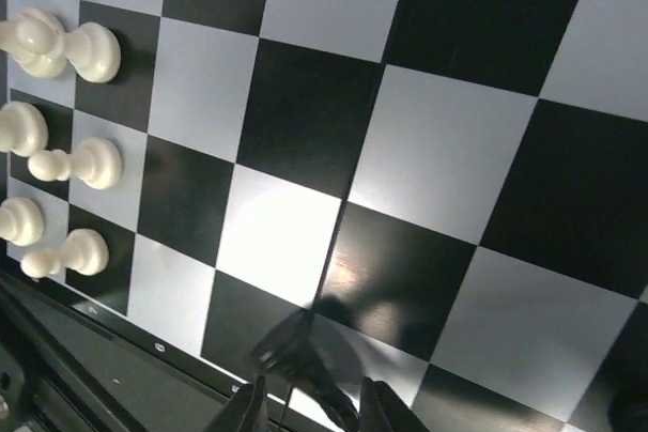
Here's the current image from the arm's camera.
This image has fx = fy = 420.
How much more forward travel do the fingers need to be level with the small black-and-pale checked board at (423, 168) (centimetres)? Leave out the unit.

2.1

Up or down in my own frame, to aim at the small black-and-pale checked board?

up

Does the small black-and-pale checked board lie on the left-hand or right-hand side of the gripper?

right

